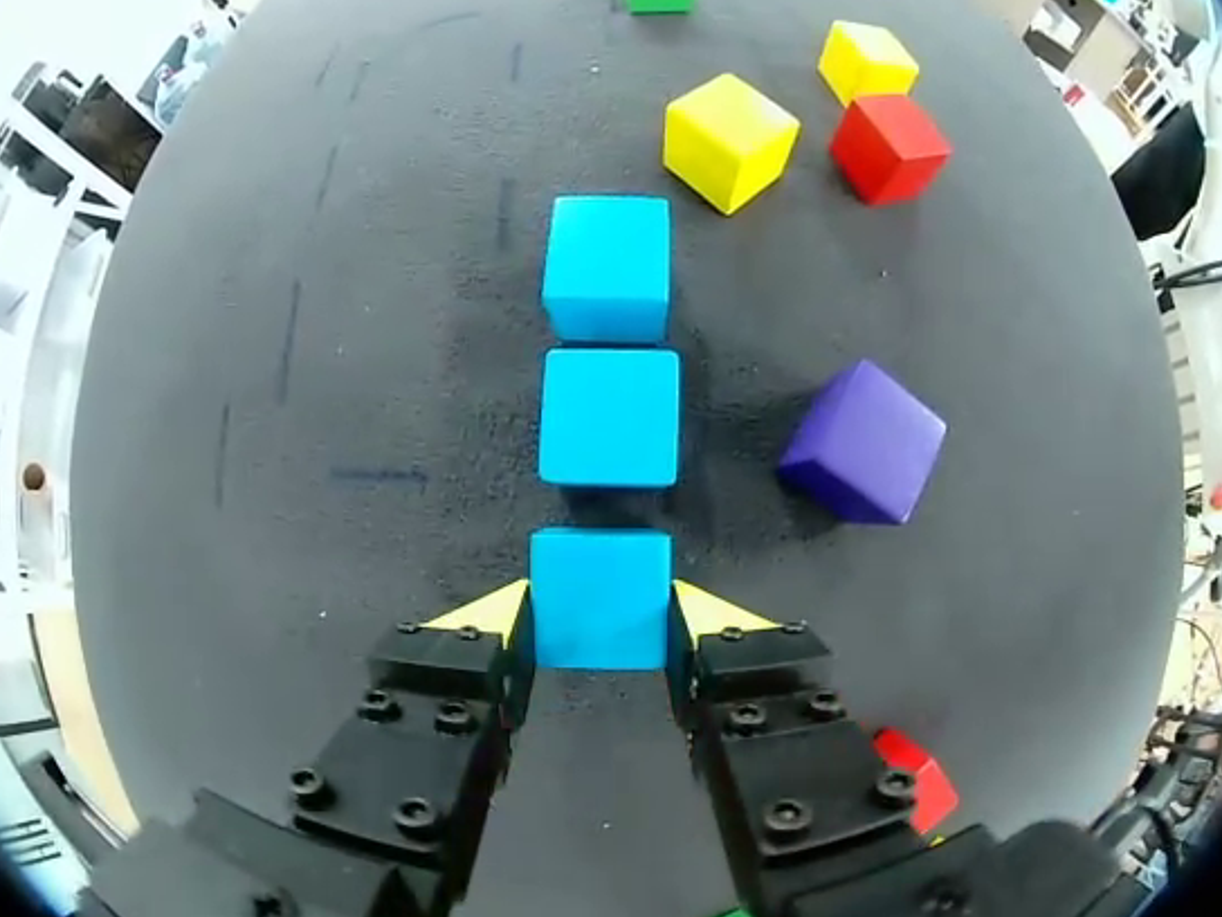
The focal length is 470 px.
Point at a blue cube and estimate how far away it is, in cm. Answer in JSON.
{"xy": [609, 241], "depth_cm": 11.1}
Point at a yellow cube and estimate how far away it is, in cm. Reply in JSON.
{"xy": [728, 138], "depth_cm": 11.6}
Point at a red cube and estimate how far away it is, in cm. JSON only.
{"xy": [888, 149], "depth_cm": 11.7}
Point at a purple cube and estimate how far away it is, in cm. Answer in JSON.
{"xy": [863, 448], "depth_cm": 9.7}
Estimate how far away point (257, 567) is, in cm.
13.0
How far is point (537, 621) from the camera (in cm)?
9.4
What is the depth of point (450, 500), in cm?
13.1
